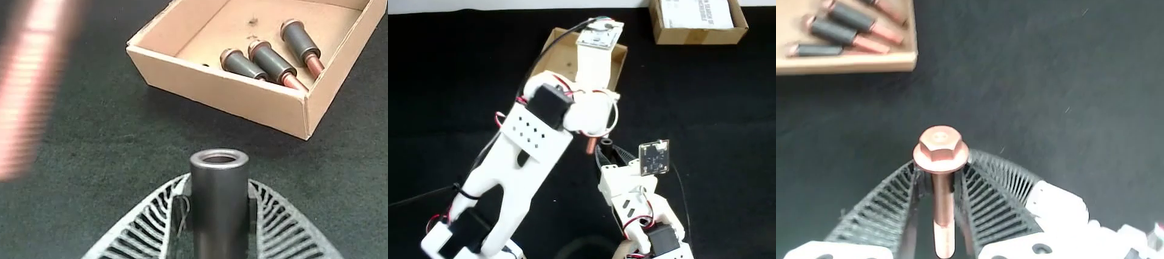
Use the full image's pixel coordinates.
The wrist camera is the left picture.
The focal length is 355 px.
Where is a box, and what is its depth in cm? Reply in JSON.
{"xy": [214, 85], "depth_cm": 24.2}
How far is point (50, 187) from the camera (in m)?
0.264
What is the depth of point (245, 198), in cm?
11.5
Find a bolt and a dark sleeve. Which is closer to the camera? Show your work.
Bolt: at (28, 77), depth: about 36.4 cm
Dark sleeve: at (220, 207), depth: about 11.1 cm
Compare the depths: 11.1 < 36.4
Answer: dark sleeve
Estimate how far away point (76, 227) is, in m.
0.237
